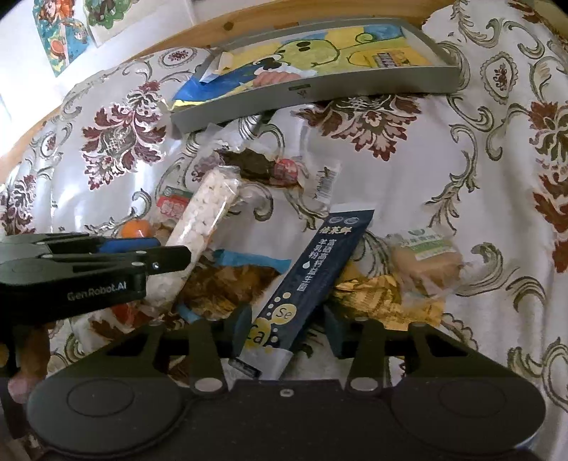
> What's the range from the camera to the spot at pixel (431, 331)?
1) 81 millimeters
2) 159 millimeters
1) 81 millimeters
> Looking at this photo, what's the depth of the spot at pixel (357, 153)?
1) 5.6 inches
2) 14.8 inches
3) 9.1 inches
3) 9.1 inches
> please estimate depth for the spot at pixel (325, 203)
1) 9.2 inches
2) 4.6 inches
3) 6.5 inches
1) 9.2 inches
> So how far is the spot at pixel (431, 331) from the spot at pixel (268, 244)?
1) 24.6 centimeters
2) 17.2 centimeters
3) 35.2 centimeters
2) 17.2 centimeters
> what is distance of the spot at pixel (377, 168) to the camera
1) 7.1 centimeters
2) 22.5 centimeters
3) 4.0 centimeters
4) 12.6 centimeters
2) 22.5 centimeters
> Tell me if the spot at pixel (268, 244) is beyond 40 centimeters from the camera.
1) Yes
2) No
2) No
